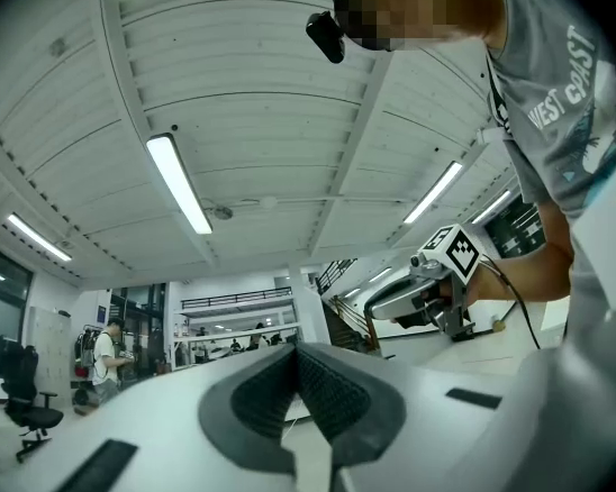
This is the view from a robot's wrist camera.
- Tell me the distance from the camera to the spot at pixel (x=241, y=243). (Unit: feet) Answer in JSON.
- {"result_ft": 9.6}
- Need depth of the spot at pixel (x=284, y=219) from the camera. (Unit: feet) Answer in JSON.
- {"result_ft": 8.9}
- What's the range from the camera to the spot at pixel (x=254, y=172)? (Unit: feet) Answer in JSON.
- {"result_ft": 5.9}
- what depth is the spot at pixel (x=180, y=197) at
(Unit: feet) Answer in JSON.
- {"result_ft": 4.3}
